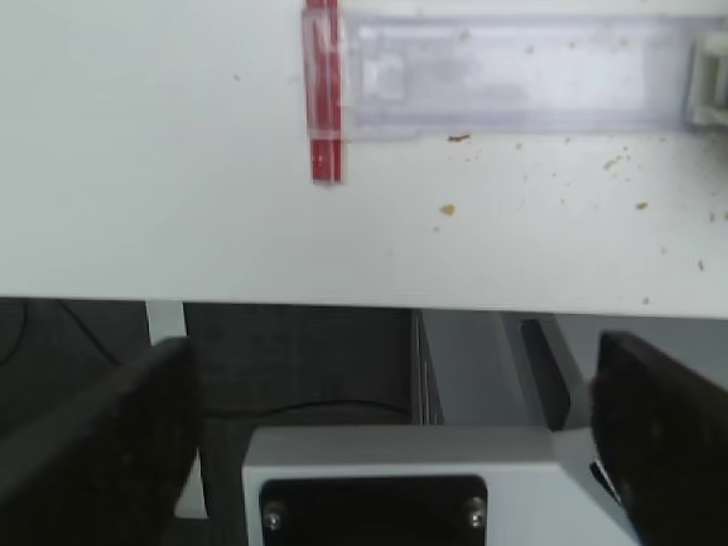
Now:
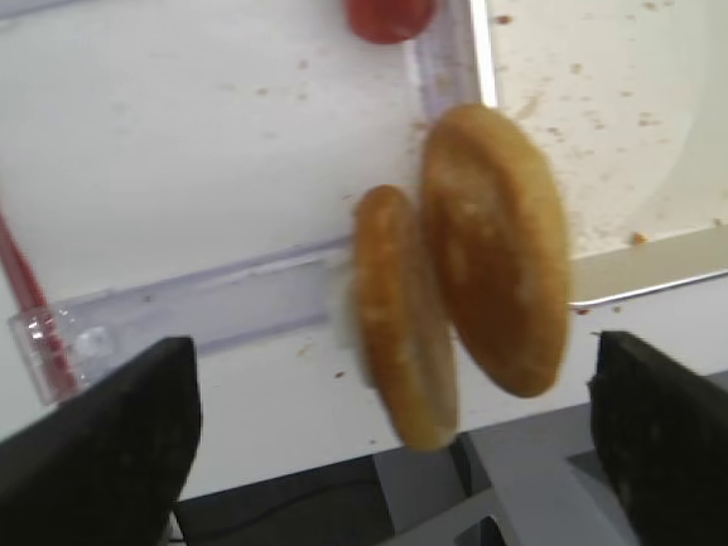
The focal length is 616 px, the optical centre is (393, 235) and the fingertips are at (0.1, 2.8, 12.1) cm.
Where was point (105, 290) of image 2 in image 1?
[413, 8]
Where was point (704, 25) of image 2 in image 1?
out of view
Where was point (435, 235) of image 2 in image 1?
out of view
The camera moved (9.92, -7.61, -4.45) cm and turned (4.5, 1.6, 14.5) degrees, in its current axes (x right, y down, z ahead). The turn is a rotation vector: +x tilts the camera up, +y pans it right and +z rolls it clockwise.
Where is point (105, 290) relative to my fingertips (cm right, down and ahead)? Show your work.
In image 1: (413, 8)
Lens distortion: small
Corrected for the turn = (413, 8) rotated by (-4.5, -1.6, -14.5) degrees = (346, 65)
Parallax in x = 346 - 105 = 241 px
Pixels from centre = 346 - 393 = -47 px
Depth = (focal length × move right - pixels from centre × move ahead) / parallax = (616 × 9.92 - (-47) × (-4.45)) / 241 = (6110.72 - 209.15) / 241 = 5901.57 / 241 = 24.5 cm
Right of the camera ≈ -11.3 cm
Down from the camera ≈ 2.2 cm
From the fingertips = (right, down, depth) - fingertips = (-11.3, 2.2, 24.5) - (0.1, 2.8, 12.1) = (-11.4, -0.6, 12.4) cm
Between the fingers? no
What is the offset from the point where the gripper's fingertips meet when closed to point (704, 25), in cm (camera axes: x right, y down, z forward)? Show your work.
In image 1: out of view, so can't triangulate
Depth by eye ≈ 22.9 cm
Right of the camera ≈ 11.4 cm
Down from the camera ≈ -7.7 cm
From the fingertips = (right, down, depth) - fingertips = (11.4, -7.7, 22.9) - (0.1, 2.8, 12.1) = (11.3, -10.5, 10.8) cm
Between the fingers? no
